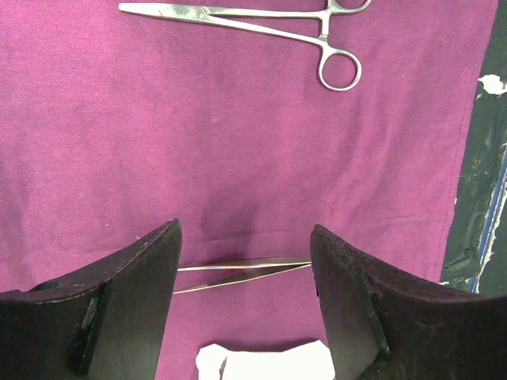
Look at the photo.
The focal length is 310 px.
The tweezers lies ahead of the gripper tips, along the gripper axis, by 1.7cm.
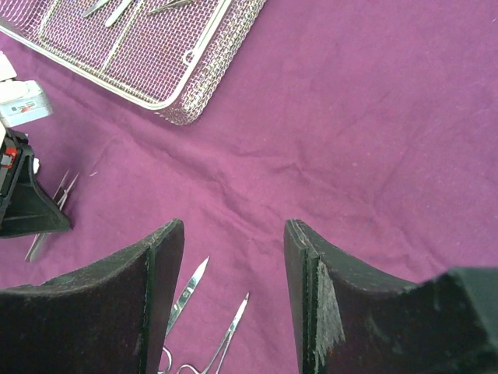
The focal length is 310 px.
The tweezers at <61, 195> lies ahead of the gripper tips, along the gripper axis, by 16.8cm.
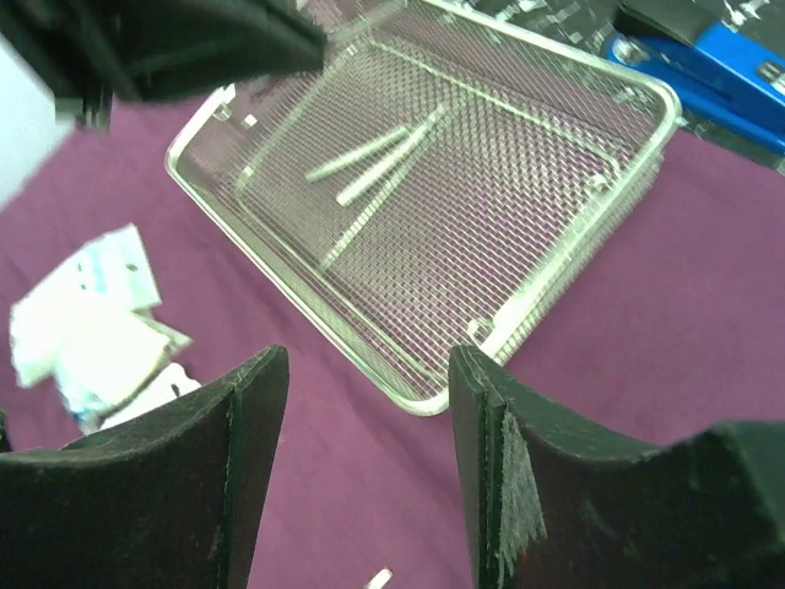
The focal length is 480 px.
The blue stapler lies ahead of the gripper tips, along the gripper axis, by 21.6cm.
